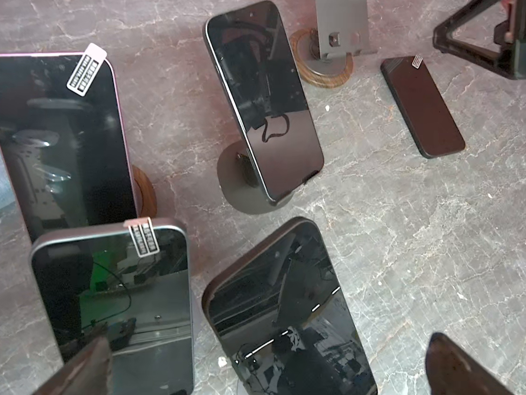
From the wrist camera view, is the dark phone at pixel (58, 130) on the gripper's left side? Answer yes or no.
yes
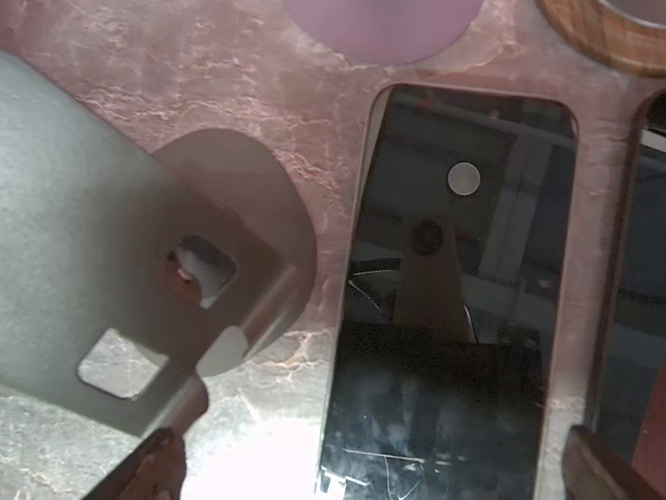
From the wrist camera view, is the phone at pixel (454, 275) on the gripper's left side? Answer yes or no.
no
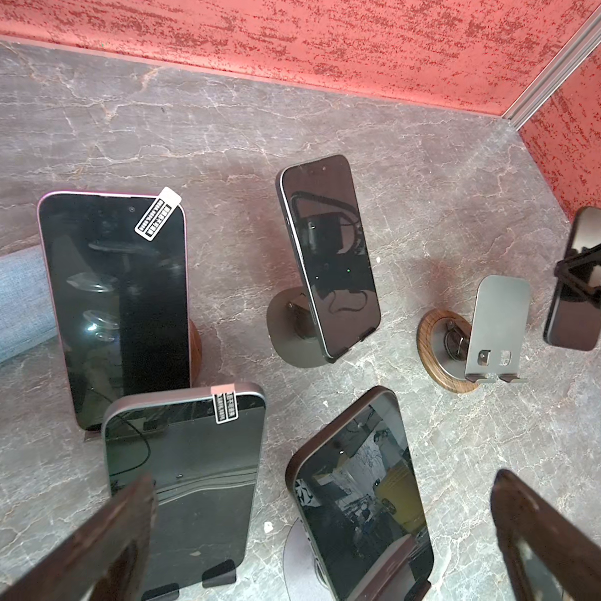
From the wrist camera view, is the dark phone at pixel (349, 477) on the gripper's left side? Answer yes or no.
no
